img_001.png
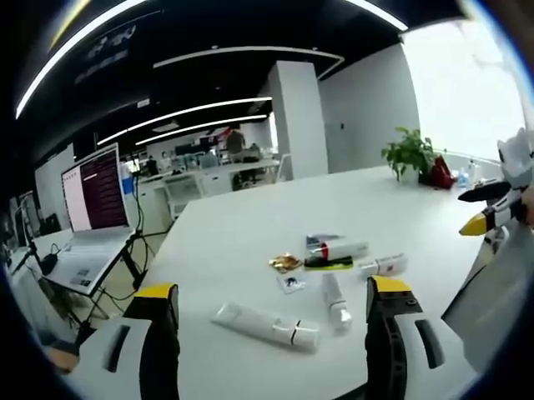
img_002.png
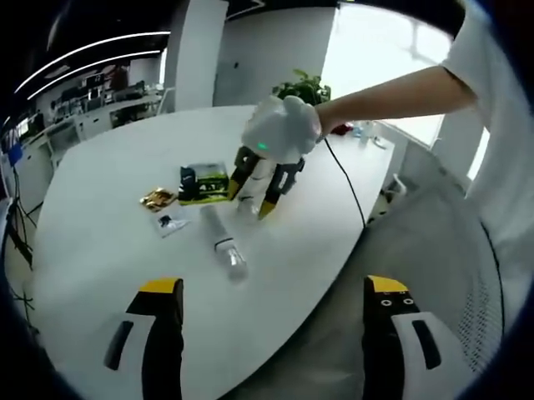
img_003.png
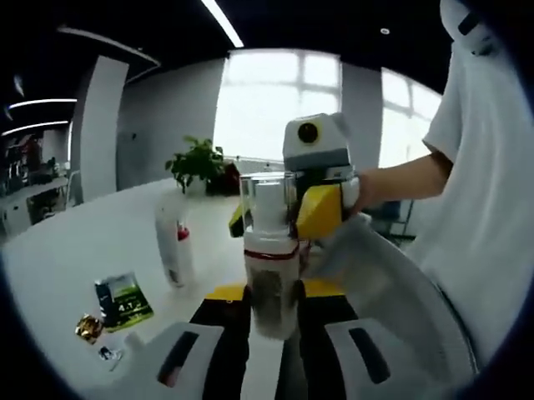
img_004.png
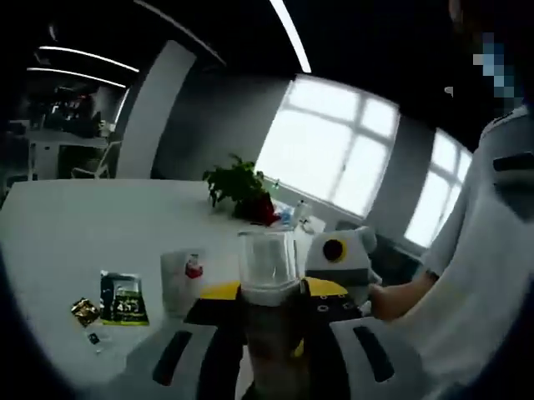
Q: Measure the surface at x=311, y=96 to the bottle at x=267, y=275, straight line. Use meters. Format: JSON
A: {"value_m": 2.83}
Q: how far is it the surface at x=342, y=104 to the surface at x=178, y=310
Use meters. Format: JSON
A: {"value_m": 2.79}
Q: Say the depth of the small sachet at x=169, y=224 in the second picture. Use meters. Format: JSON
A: {"value_m": 0.27}
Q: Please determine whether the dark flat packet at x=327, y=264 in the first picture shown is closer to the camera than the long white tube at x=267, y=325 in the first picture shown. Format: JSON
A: {"value": false}
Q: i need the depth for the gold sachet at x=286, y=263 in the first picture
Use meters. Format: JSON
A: {"value_m": 0.42}
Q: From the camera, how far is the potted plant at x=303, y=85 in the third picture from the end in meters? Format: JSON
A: {"value_m": 0.86}
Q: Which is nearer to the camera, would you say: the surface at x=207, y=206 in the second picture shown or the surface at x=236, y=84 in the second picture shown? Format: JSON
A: {"value": "surface at x=207, y=206 in the second picture shown"}
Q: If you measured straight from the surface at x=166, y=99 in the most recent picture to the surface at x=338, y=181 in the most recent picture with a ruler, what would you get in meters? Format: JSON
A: {"value_m": 2.98}
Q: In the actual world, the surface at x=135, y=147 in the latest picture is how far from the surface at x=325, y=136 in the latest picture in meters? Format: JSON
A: {"value_m": 2.90}
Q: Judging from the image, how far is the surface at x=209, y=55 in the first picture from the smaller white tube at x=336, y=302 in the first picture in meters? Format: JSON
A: {"value_m": 3.45}
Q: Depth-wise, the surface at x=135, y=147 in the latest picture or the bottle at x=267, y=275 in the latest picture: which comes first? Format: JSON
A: {"value": "bottle at x=267, y=275 in the latest picture"}
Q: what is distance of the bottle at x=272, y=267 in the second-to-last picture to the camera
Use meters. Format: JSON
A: {"value_m": 0.09}
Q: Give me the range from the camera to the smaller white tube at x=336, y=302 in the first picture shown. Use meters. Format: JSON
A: {"value_m": 0.25}
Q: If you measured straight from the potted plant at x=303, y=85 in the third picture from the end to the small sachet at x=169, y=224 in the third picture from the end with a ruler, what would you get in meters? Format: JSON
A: {"value_m": 0.99}
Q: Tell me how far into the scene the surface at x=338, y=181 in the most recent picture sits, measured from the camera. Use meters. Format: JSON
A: {"value_m": 2.31}
